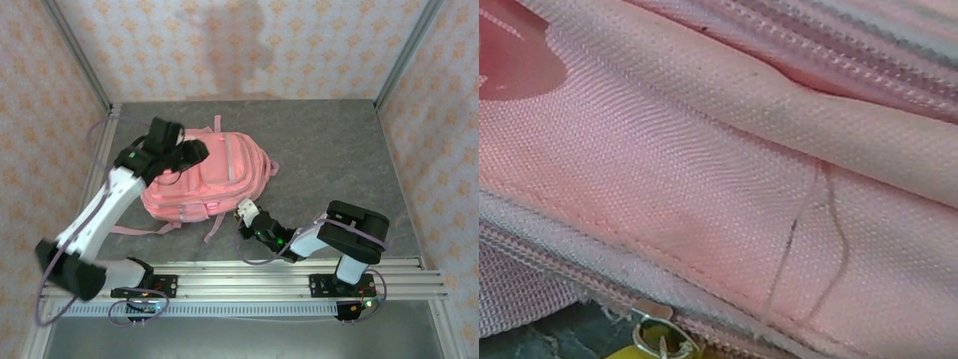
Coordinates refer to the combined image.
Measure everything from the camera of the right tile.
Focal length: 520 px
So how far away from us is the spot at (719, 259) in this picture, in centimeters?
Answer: Roughly 7.9 centimeters
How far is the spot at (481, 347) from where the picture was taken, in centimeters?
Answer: Roughly 13.4 centimeters
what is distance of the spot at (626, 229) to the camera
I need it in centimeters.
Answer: Roughly 8.1 centimeters
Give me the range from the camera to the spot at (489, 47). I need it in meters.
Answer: Roughly 0.086 meters
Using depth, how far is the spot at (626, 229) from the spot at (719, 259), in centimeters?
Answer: Roughly 1.5 centimeters
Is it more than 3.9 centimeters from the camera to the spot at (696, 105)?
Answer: Yes
